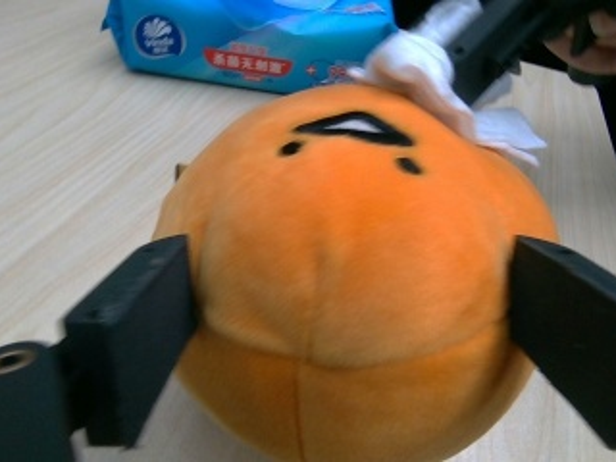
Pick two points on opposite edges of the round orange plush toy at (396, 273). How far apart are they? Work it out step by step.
Actual size ≈ 6.4 cm
Opposite edges: (191, 273), (507, 273)
Size in pixels = 507 − 191 = 316 px
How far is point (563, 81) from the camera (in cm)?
39.7
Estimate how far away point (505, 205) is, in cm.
9.4
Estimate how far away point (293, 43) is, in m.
0.277
